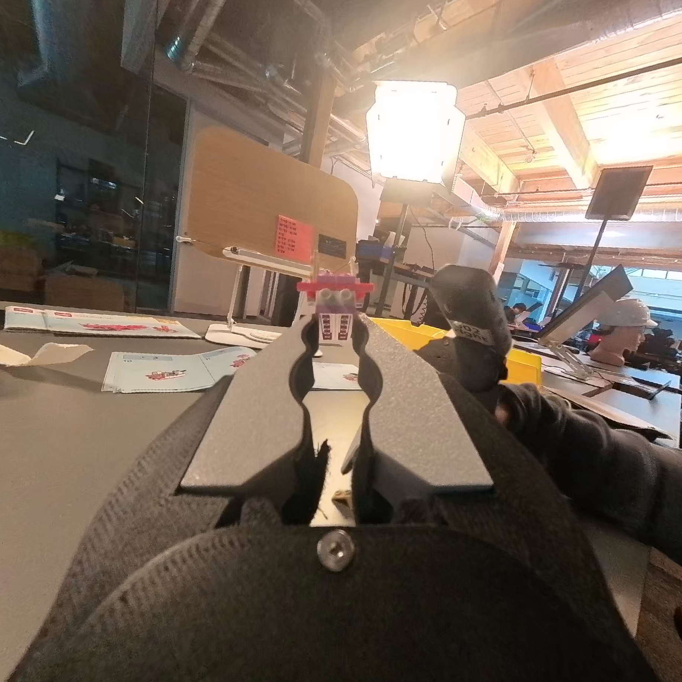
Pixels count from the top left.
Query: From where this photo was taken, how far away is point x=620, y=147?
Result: roughly 4.177 metres
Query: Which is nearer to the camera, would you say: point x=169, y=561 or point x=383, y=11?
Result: point x=169, y=561
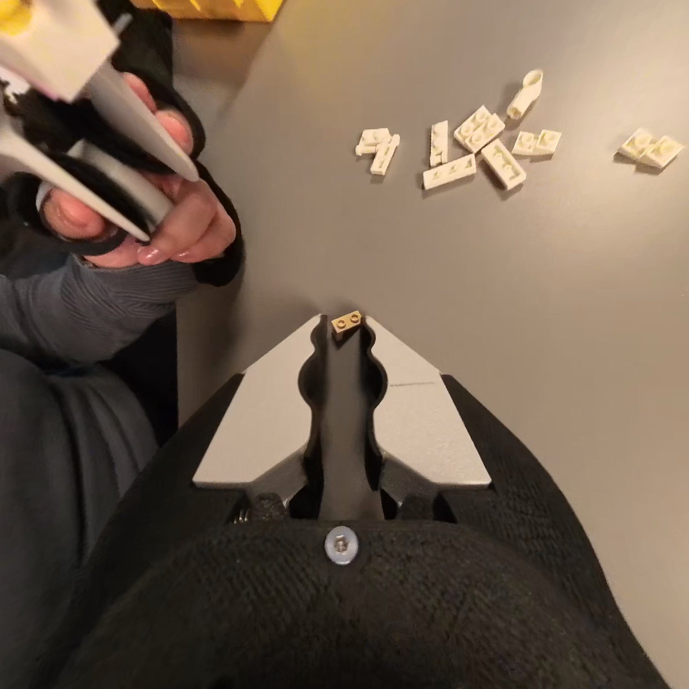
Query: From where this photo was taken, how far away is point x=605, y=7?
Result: roughly 0.125 metres
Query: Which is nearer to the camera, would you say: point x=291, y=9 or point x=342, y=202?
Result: point x=342, y=202
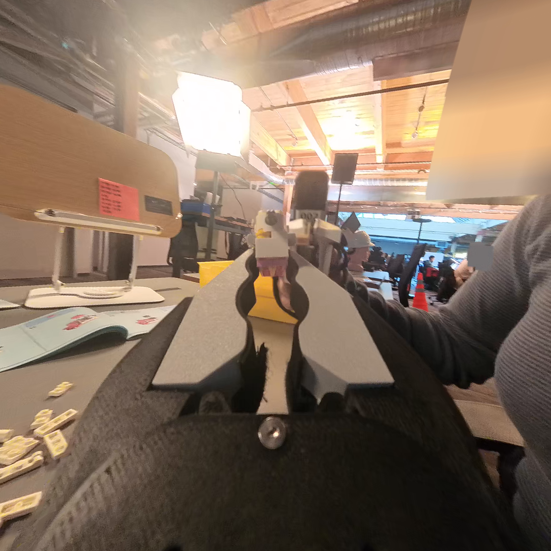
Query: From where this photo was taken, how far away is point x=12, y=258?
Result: roughly 2.908 metres
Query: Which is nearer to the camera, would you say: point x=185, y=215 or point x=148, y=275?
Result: point x=185, y=215
